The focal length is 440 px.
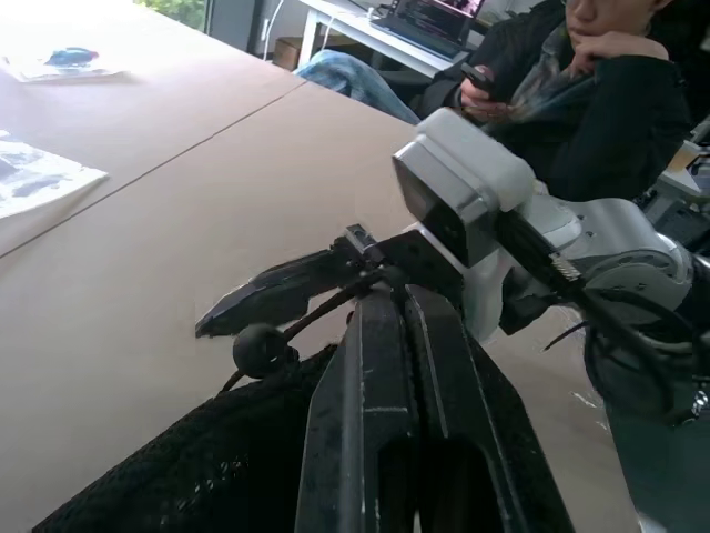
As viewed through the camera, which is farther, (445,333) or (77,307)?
(77,307)

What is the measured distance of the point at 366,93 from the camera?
29.10 inches

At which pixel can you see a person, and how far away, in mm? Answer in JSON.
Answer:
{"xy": [588, 101], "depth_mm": 848}

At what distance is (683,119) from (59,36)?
40.56 inches

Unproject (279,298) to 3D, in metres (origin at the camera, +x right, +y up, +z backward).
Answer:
(-0.031, -0.012, -0.176)

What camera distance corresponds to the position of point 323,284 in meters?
0.180

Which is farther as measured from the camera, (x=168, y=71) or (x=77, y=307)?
(x=168, y=71)

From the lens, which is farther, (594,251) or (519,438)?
(594,251)

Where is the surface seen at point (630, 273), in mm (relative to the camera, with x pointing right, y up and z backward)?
(147, -3, -232)

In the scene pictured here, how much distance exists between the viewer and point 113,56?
504 millimetres

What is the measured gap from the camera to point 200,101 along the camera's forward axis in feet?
1.591

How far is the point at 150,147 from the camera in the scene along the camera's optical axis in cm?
38.1

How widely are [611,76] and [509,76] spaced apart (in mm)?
196

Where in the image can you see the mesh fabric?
(168, 478)

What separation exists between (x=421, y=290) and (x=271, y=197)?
0.312 metres

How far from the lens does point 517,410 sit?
2.51 inches

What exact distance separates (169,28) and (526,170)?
698mm

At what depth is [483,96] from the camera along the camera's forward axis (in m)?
0.921

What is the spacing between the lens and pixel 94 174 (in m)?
0.322
